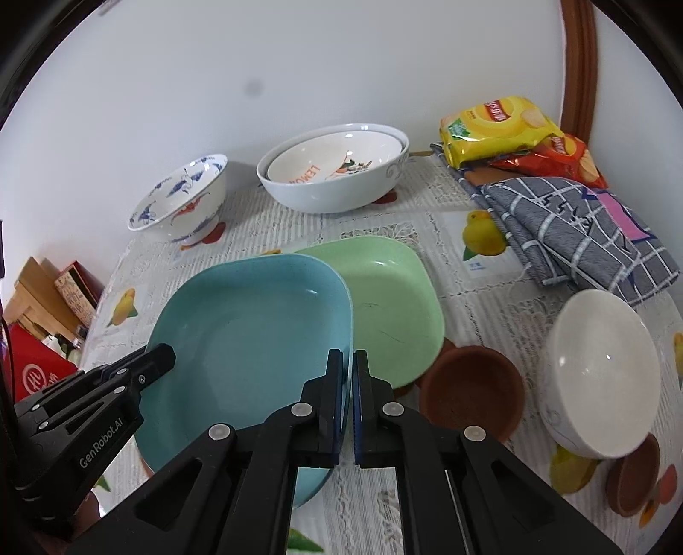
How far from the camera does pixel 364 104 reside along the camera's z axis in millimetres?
345

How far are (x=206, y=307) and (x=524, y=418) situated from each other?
25.1 centimetres

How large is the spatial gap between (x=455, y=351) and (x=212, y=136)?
0.459 m

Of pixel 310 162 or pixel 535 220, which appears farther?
pixel 310 162

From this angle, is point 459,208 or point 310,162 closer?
point 459,208

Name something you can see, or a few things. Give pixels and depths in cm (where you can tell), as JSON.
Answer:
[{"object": "white bowl", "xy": [598, 372]}, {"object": "teal plate", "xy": [252, 333], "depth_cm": 16.8}, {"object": "small brown dish", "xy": [470, 393], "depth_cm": 15.5}, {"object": "green plate", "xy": [393, 299], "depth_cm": 22.6}, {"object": "folded checked cloth", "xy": [568, 222]}]

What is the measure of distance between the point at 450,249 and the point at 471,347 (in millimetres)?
123

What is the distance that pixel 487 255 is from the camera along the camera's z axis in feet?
0.788

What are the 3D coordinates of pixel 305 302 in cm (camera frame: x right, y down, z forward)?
(-2.7, 0.7, 17.0)

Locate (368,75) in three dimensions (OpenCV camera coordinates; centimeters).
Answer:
(3.4, -33.5, 30.6)

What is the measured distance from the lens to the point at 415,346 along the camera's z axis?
0.192 m

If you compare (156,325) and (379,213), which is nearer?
(156,325)

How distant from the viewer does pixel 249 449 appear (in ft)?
0.206

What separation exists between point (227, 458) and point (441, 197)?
337 millimetres

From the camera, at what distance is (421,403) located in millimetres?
145

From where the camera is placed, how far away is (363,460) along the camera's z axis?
0.209 feet

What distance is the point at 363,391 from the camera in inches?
3.43

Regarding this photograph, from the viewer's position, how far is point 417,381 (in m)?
0.175
